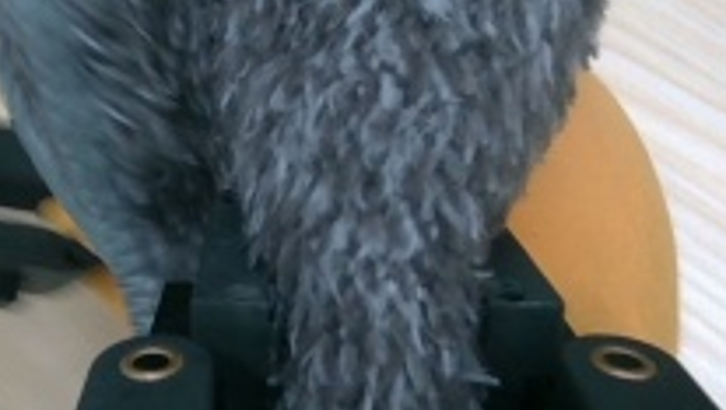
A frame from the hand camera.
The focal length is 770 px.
Say how far the point at x=264, y=394 is from the point at x=647, y=394. Report lengths in centimetres. A rough figure will do. Just the number.
4

I want to know how far the point at x=254, y=278 is from the point at x=33, y=254. Report lengths in centimetres. A rough figure will do. Just the number.
9

Estimate the camera's range to the point at x=254, y=278. Report lengths in centimetres. A rough figure will do. Just the number.
8

Is the point at x=264, y=394 at less than 5cm from the camera? Reply YES or NO.
NO

